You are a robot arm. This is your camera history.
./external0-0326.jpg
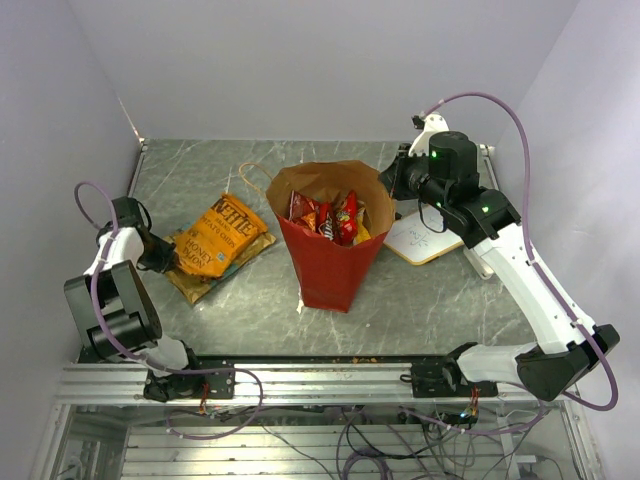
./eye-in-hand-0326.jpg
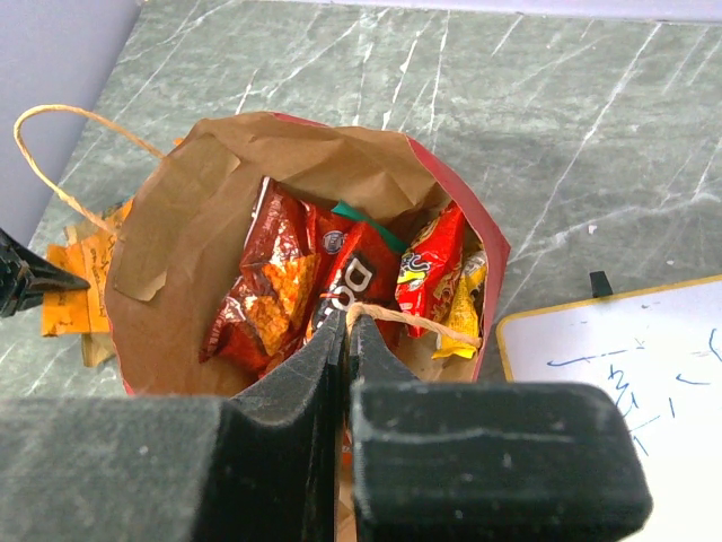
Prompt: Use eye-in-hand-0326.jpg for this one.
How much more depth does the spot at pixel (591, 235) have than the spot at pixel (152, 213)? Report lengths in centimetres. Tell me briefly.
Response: The spot at pixel (591, 235) sits 7.3 centimetres further back.

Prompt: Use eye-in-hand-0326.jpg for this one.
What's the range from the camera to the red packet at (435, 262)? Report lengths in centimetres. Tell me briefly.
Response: I'd say 39.3 centimetres.

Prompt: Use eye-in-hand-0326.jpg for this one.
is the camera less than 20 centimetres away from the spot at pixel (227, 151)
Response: no

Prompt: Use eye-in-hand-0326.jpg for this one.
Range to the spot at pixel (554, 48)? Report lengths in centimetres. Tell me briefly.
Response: The camera is 51.5 centimetres from the spot at pixel (554, 48).

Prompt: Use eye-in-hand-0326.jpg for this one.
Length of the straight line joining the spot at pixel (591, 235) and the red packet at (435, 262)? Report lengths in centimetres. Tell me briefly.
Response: 18.2 centimetres

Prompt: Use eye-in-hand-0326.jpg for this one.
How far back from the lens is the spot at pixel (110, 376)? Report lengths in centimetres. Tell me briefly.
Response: The depth is 57.3 centimetres.

